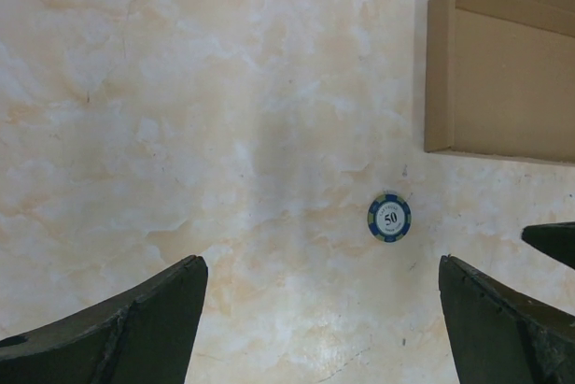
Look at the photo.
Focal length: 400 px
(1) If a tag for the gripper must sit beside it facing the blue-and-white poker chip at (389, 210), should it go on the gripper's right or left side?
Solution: right
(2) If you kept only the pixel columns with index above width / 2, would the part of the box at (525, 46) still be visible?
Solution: yes
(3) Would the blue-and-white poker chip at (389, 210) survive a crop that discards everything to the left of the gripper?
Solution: yes
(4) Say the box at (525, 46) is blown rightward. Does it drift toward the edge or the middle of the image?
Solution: the edge
